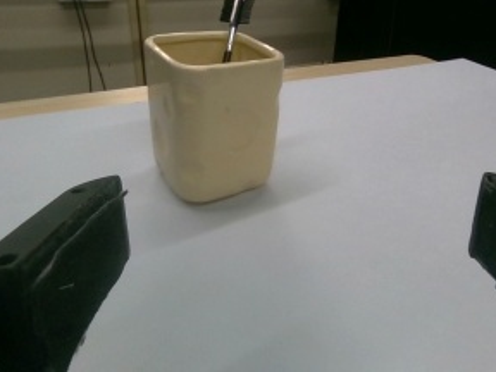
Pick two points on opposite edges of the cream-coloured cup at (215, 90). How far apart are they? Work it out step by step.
Physical size ≈ 13.3 cm
Edge pixels: (212, 31), (223, 197)
Size in pixels = √((223 − 212)² + (197 − 31)²) = 166 px
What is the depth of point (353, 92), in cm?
50.8
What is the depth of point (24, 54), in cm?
125.7
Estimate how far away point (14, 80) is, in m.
1.279
